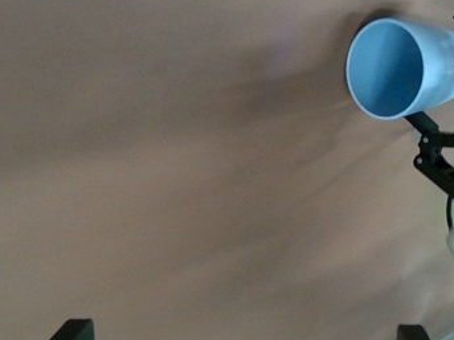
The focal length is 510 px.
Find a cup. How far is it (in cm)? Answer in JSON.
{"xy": [405, 68], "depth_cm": 45.1}
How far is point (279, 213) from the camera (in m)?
0.49
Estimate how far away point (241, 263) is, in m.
0.50
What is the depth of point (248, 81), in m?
0.38
